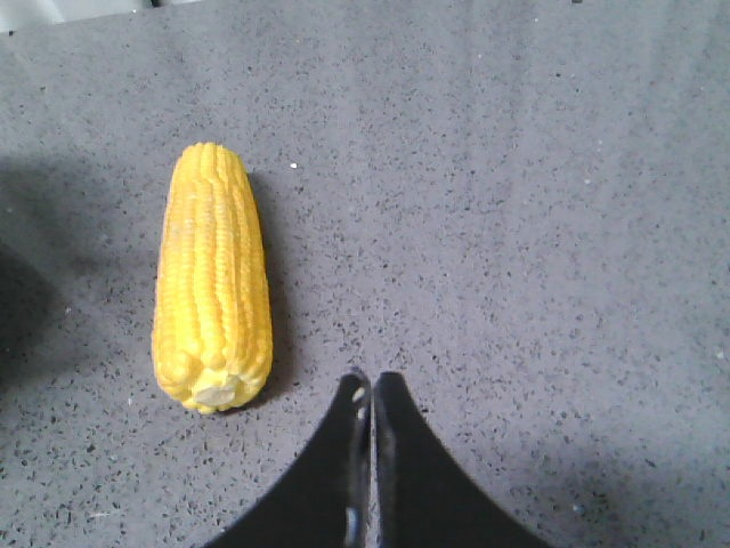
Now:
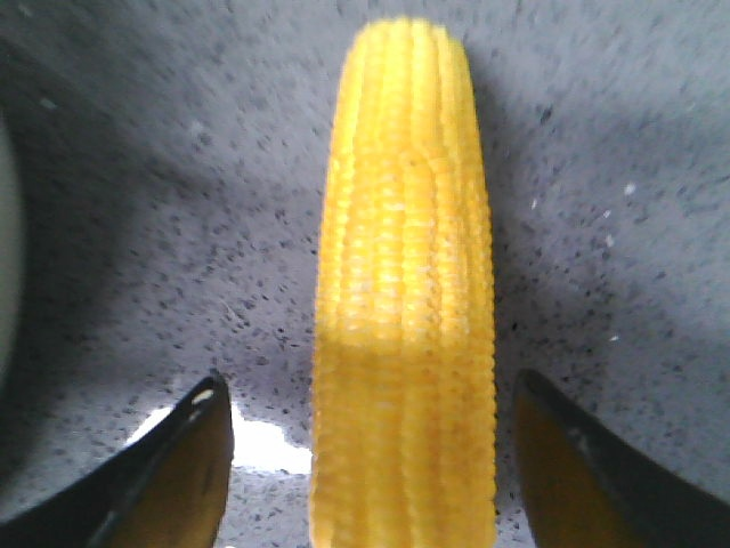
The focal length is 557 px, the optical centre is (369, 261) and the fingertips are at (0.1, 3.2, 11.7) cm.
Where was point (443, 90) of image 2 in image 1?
[218, 160]
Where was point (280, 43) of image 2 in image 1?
[153, 193]
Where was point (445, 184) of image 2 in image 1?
[218, 186]
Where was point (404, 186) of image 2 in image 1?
[196, 189]
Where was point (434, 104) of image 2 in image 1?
[212, 163]
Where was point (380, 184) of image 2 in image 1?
[184, 192]
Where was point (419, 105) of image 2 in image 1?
[204, 164]
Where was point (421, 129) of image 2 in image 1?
[205, 170]
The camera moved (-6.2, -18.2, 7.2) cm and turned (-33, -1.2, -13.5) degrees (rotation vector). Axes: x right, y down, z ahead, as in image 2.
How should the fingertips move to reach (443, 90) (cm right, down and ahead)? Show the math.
Same point in image 1: (218, 160)
Lens distortion: small
Corrected for the turn = (218, 160) rotated by (33, 1.2, 13.5) degrees = (262, -309)
Disparity in y = -309 - 90 = -399 px
Pixels from centre = -309 - 261 = -570 px
Depth = (focal length * move down - pixels from centre * move ahead) / disparity = (557 * (-18.2) - (-570) * 7.2) / (-399) = (-10137.4 - (-4104)) / (-399) = -6033.4 / (-399) = 15.1 cm
Right of the camera = (x - centre x) * depth / focal length = (443 - 369) * 15.1 / 557 = 2.0 cm
Down from the camera = (y - centre y) * depth / focal length = (90 - 261) * 15.1 / 557 = -4.6 cm
From the fingertips = (right, down, depth) - fingertips = (2.0, -4.6, 15.1) - (0.1, 3.2, 11.7) = (1.9, -7.8, 3.4) cm
Between the fingers? no
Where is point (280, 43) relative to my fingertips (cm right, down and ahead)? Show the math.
Same point in image 1: (153, 193)
Lens distortion: small
Corrected for the turn = (153, 193) rotated by (33, 1.2, 13.5) degrees = (173, -273)
Disparity in y = -273 - 43 = -316 px
Pixels from centre = -273 - 261 = -534 px
Depth = (focal length * move down - pixels from centre * move ahead) / disparity = (557 * (-18.2) - (-534) * 7.2) / (-316) = (-10137.4 - (-3844.8)) / (-316) = -6292.6 / (-316) = 19.9 cm
Right of the camera = (x - centre x) * depth / focal length = (280 - 369) * 19.9 / 557 = -3.2 cm
Down from the camera = (y - centre y) * depth / focal length = (43 - 261) * 19.9 / 557 = -7.8 cm
From the fingertips = (right, down, depth) - fingertips = (-3.2, -7.8, 19.9) - (0.1, 3.2, 11.7) = (-3.3, -11.0, 8.2) cm
Between the fingers? no
